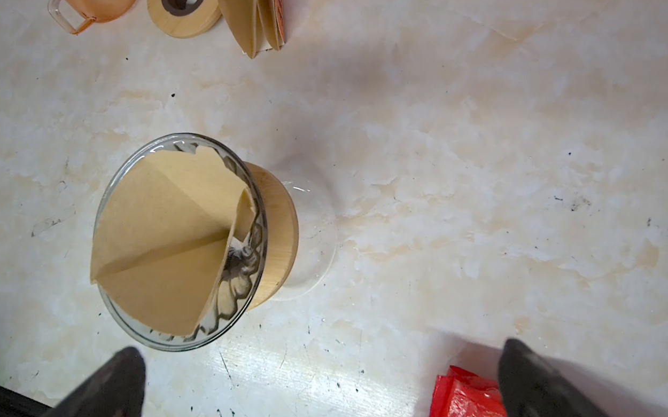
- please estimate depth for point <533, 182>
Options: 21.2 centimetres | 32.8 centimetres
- 32.8 centimetres
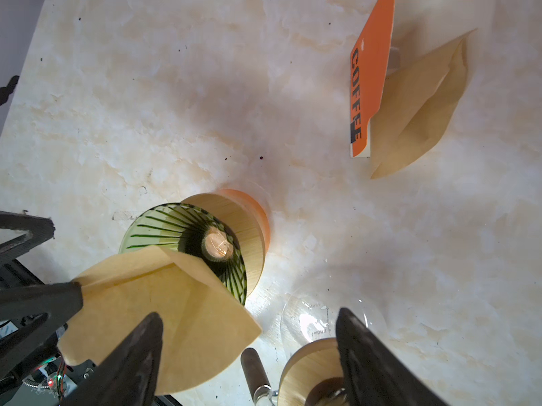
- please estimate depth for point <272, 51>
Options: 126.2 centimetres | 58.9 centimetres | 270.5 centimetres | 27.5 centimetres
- 27.5 centimetres
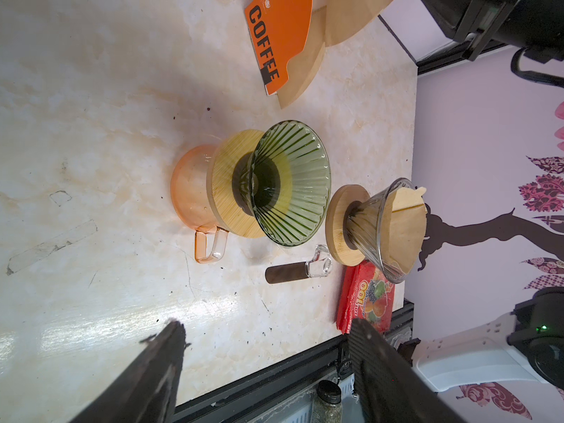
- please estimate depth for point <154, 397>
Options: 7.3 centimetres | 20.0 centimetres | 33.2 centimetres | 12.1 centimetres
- 7.3 centimetres
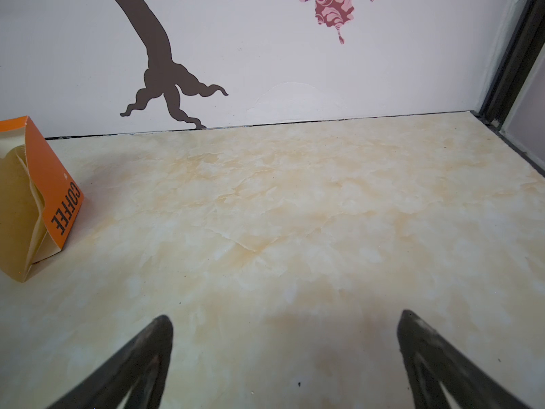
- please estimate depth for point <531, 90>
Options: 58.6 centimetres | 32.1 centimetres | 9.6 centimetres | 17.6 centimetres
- 32.1 centimetres
